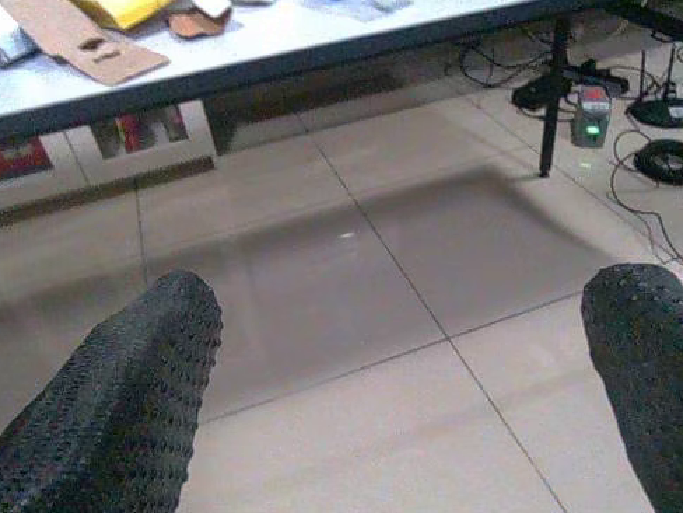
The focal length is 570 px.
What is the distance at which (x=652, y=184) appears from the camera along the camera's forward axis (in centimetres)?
135.8

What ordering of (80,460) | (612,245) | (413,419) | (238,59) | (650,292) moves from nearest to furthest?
(80,460) → (650,292) → (238,59) → (413,419) → (612,245)

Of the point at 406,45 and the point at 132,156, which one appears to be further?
the point at 132,156

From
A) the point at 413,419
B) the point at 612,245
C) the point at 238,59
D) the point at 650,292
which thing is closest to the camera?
the point at 650,292

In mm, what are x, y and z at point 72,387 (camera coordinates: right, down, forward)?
(-31, 15, 66)

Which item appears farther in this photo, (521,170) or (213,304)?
(521,170)

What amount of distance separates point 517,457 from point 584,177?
795mm

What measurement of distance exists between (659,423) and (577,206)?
4.470 feet

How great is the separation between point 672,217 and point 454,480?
0.813m

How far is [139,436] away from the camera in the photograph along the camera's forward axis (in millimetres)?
69

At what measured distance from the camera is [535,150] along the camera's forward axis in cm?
151.6

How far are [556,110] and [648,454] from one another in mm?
1374

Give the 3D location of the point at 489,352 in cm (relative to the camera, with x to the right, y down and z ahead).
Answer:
(27.3, 17.7, 105.4)

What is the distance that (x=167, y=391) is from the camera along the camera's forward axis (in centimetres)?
7.8

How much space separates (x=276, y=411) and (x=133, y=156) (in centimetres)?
84.9

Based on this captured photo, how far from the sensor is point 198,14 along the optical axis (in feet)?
1.626

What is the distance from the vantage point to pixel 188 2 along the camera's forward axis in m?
0.504

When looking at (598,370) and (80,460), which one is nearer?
(80,460)

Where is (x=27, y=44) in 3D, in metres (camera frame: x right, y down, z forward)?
(-0.261, -0.176, 0.473)

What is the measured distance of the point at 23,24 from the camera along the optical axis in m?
0.463

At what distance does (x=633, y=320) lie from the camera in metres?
0.086

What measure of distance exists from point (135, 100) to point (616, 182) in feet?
4.142

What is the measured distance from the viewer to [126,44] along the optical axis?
0.470 metres
